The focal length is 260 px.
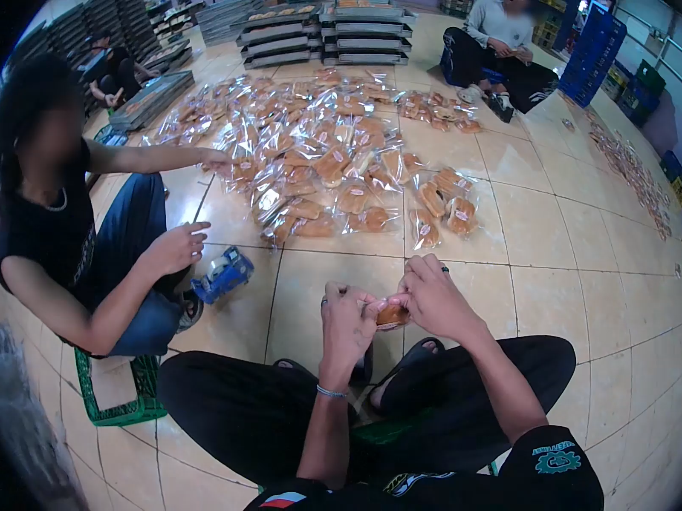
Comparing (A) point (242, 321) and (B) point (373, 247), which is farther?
(B) point (373, 247)

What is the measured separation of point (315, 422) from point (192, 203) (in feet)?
3.28

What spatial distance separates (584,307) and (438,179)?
83.6 centimetres

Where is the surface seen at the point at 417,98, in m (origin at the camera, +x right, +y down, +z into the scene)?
(0.390, -0.834, 1.162)

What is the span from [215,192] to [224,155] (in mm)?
182

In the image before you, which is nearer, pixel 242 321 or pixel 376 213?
pixel 242 321

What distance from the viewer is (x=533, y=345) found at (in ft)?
1.19

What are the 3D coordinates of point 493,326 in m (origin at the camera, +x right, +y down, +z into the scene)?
(0.489, 0.232, 0.720)

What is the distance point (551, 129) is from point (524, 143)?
1.536 feet

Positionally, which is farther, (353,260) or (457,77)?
(457,77)

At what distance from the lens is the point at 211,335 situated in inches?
28.13

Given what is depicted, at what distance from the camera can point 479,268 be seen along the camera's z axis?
2.632 feet

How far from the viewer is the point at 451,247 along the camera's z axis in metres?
0.82

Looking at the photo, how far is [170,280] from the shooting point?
2.552 ft

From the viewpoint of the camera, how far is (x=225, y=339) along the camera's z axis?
71.4 centimetres

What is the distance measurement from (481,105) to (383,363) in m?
1.46

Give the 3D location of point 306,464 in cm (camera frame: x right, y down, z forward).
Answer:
(-5.9, 31.2, 29.7)

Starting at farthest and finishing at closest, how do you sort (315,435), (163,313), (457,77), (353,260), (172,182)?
(457,77)
(172,182)
(353,260)
(163,313)
(315,435)

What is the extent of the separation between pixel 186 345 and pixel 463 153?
4.345 ft

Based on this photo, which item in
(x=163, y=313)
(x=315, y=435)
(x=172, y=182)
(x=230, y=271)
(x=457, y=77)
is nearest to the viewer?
(x=315, y=435)

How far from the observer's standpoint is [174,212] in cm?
94.4

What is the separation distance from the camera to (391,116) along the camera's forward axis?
110.2cm

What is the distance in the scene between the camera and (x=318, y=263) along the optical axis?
83.1 cm
